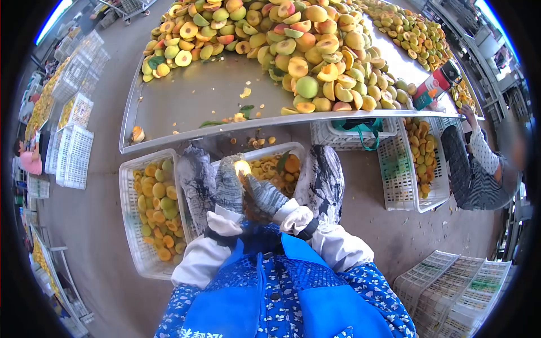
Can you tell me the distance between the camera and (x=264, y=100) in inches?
20.02

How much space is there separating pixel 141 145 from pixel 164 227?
1.466 ft

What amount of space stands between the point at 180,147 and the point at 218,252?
0.780m

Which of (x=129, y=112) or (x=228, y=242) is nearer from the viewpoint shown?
(x=228, y=242)

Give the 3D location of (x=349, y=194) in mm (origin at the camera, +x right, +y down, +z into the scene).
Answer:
(412, 175, 859)

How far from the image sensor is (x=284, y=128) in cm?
91.5

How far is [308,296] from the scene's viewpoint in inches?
6.20

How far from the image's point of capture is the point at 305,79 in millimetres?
439

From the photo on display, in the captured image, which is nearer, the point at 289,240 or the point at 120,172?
the point at 289,240

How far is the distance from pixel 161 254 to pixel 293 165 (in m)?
0.770

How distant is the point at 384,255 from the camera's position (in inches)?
30.34

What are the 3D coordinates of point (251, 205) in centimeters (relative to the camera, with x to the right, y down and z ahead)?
(-4.9, 9.7, 38.2)

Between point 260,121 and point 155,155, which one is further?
point 155,155

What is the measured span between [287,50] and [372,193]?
845mm

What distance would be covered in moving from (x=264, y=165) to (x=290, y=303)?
1.695 feet

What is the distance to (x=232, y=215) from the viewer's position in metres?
0.343

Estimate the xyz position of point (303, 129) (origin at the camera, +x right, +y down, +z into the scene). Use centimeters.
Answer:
(16.8, -18.1, 93.2)

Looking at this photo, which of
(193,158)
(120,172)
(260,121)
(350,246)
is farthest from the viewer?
(120,172)

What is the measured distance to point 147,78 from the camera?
1.740 ft

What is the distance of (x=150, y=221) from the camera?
25.44 inches

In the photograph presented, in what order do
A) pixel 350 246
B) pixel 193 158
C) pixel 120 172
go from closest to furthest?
pixel 350 246, pixel 193 158, pixel 120 172

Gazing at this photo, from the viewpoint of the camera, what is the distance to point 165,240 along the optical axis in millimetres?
659

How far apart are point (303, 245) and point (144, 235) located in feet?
2.804
